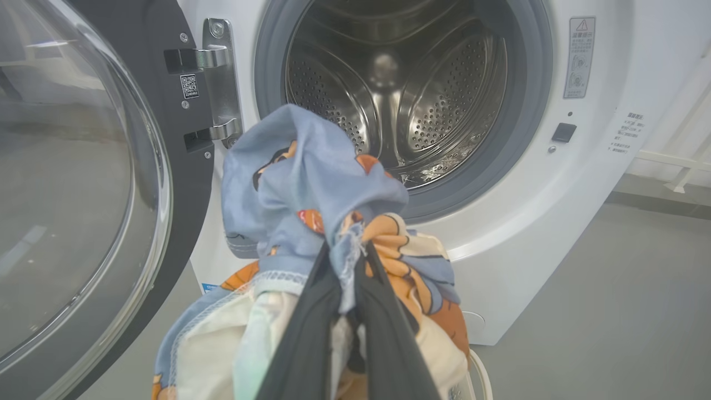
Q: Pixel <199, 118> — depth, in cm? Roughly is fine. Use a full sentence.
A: Looking through the camera, pixel <199, 118> is about 26cm away.
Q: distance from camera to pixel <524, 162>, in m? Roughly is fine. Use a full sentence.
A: From the viewpoint of this photo, pixel <524, 162> is 0.34m away.
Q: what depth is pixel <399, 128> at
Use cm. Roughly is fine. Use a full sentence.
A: Pixel <399, 128> is at a depth of 63cm.
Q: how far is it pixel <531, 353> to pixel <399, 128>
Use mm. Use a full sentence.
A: The distance of pixel <531, 353> from pixel <399, 128> is about 554mm.
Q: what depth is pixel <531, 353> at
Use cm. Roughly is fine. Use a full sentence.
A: Seen from the camera, pixel <531, 353> lies at a depth of 56cm.
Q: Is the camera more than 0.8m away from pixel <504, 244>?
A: No.
